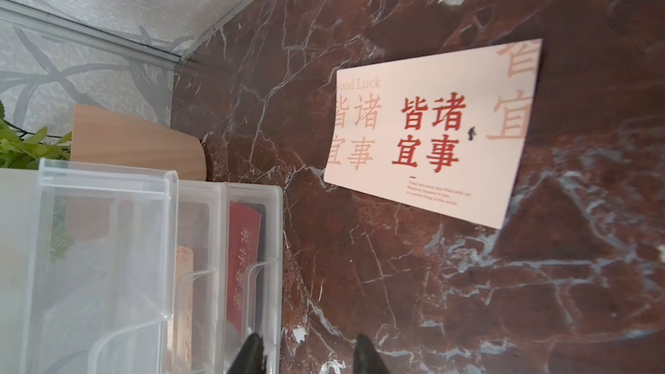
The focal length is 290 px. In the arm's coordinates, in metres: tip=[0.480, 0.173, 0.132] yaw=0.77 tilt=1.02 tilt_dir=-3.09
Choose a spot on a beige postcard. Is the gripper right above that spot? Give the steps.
Beige postcard: at (433, 116)
Spot straight below the gripper: (467, 292)
Error right in the picture: about -0.013 m
Error up in the picture: about 0.103 m
Picture right, in the arm's axes = (cos(yaw), sin(yaw)) = (cos(0.77), sin(0.77)) = (0.718, 0.696)
Picture up, in the arm's axes = (-sin(yaw), cos(yaw)) = (-0.696, 0.718)
Move = error right * picture right + error up * picture up = -0.013 * (0.718, 0.696) + 0.103 * (-0.696, 0.718) = (-0.081, 0.065) m
Target = tip + move = (0.480, 0.173) + (-0.081, 0.065) = (0.399, 0.238) m
Length of the move = sqrt((-0.081)^2 + 0.065^2) = 0.104 m
Lined up (within 0.02 m)? 0.104 >= 0.02, so no
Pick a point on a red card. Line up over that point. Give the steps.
Red card: at (238, 240)
Spot straight below the gripper: (467, 292)
Error right in the picture: about -0.204 m
Error up in the picture: about 0.019 m
Picture right, in the arm's axes = (cos(yaw), sin(yaw)) = (cos(0.77), sin(0.77)) = (0.718, 0.696)
Picture up, in the arm's axes = (-sin(yaw), cos(yaw)) = (-0.696, 0.718)
Move = error right * picture right + error up * picture up = -0.204 * (0.718, 0.696) + 0.019 * (-0.696, 0.718) = (-0.160, -0.128) m
Target = tip + move = (0.480, 0.173) + (-0.160, -0.128) = (0.320, 0.045) m
Length of the move = sqrt((-0.160)^2 + (-0.128)^2) = 0.205 m
Already lined up (within 0.02 m)? 0.205 >= 0.02, so no
